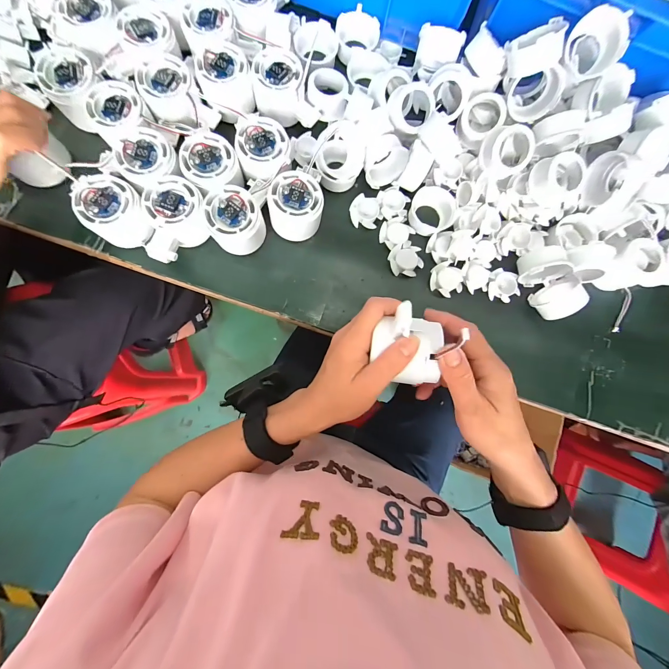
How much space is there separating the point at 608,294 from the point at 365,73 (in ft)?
1.359

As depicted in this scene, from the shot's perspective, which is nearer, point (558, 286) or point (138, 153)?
point (138, 153)

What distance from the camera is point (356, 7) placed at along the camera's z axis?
0.369 meters

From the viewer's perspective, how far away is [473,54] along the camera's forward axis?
35.1 cm

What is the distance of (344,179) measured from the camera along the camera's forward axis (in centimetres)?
34.9

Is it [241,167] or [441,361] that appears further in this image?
[241,167]

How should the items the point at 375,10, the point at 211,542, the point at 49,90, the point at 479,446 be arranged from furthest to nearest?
the point at 375,10 > the point at 49,90 > the point at 479,446 > the point at 211,542

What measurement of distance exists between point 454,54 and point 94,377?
71.6 centimetres

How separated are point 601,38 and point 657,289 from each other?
12.45 inches

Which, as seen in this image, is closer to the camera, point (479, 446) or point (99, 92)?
point (479, 446)

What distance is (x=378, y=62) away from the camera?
37.0 centimetres

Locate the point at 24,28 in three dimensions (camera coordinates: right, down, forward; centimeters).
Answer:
(-35.9, -35.4, 34.8)

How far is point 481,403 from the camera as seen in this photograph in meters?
0.231

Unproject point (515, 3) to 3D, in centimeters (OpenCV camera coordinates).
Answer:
(18.9, -34.6, 31.4)

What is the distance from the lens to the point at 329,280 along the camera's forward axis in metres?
0.362

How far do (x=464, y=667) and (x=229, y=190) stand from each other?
394mm

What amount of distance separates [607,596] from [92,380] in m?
0.726

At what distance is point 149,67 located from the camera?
31.8cm

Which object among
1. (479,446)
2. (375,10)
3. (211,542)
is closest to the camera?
(211,542)

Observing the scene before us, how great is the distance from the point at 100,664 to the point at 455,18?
622mm

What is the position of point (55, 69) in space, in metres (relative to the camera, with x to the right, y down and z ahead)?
(-0.289, -0.274, 0.311)

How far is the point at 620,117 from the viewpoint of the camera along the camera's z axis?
320 mm

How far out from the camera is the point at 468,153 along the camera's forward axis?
0.380 metres
